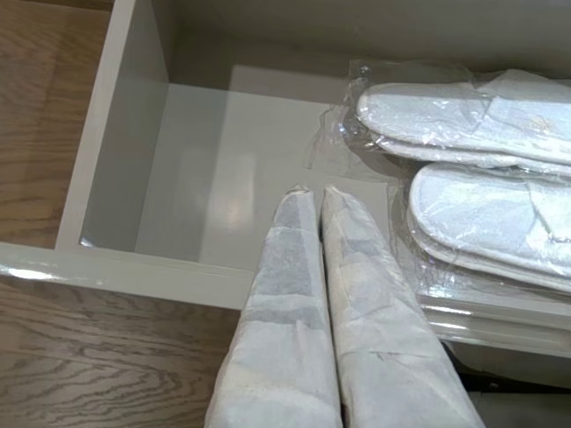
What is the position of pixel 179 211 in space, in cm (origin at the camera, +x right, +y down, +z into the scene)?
(-10.4, -0.2, 56.3)

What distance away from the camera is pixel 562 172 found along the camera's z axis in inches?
20.82

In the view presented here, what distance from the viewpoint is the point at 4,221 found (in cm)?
96.1

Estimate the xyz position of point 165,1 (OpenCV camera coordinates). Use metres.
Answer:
(-0.111, -0.196, 0.532)

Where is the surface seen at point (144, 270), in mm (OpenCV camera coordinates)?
(-80, 33, 323)

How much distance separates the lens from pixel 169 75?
1.960 feet

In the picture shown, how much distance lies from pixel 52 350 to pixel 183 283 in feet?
2.23

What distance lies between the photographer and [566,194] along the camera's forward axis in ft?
1.75

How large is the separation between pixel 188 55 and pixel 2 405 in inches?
24.90

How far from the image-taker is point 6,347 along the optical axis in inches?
35.25

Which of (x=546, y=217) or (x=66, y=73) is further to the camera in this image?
(x=66, y=73)

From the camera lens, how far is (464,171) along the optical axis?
54.3 centimetres

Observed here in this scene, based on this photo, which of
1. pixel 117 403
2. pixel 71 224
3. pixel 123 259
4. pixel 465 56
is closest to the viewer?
pixel 123 259

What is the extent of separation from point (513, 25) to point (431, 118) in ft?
0.34

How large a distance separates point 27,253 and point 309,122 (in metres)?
0.34

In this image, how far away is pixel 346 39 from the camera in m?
0.59

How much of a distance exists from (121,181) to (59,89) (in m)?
0.66

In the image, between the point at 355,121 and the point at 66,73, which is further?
the point at 66,73

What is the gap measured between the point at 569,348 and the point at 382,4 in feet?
1.07

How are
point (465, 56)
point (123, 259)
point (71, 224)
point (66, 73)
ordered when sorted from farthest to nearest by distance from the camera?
point (66, 73)
point (465, 56)
point (71, 224)
point (123, 259)

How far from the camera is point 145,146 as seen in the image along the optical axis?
0.54 m

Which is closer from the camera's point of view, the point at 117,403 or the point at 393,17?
the point at 393,17

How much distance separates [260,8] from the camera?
549 millimetres
